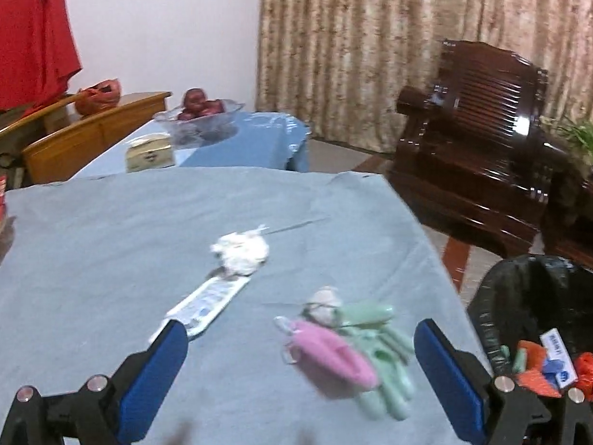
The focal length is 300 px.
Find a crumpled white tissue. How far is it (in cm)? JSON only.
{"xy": [242, 248], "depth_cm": 34.8}
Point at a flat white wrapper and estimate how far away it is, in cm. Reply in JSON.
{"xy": [206, 306], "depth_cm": 30.5}
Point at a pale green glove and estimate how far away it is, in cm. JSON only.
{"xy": [377, 358], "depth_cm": 24.8}
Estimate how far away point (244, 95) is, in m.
2.303
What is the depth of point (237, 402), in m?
0.227
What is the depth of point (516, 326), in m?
0.362
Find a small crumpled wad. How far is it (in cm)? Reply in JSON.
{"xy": [323, 304], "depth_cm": 29.1}
